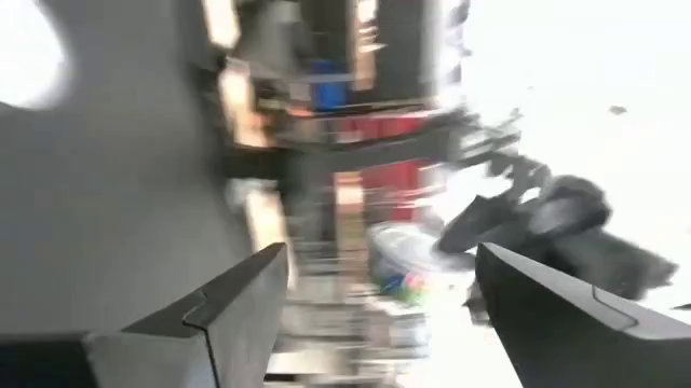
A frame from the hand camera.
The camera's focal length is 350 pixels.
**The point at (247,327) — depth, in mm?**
72 millimetres.

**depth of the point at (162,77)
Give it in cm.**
41.0 centimetres.

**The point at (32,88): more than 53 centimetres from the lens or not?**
No.

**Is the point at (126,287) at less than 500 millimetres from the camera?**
Yes.

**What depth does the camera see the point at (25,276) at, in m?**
0.255 metres.

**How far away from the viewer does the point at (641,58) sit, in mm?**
2663 millimetres.

